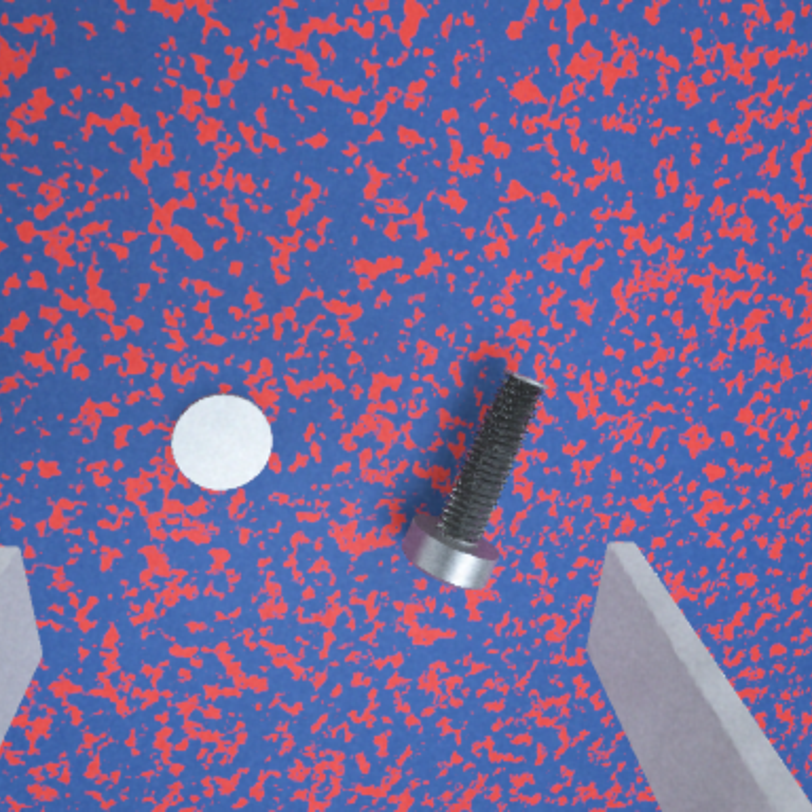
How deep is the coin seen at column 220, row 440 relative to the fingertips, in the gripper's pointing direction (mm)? roughly 43 millimeters
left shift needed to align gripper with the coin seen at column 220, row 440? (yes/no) yes
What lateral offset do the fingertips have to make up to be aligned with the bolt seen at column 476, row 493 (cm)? 3.2 centimeters to the right
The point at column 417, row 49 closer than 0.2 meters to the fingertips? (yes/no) yes
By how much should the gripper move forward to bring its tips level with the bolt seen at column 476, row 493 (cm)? roughly 4.0 centimeters
